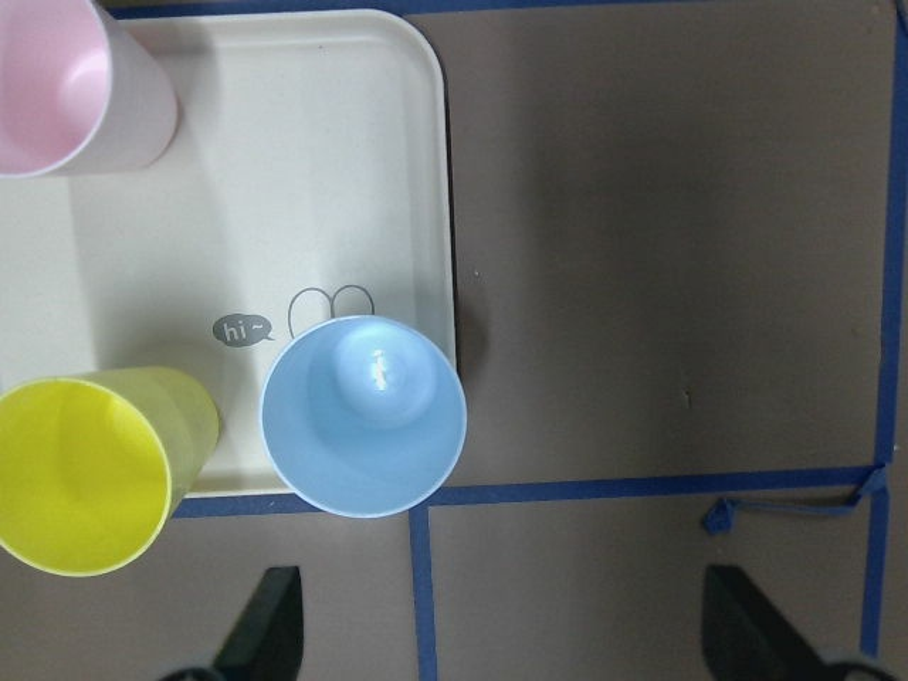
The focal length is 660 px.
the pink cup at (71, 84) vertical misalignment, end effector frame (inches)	up 6.0
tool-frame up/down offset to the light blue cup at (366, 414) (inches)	up 0.4
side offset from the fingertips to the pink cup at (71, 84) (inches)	left 6.8
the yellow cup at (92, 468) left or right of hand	left
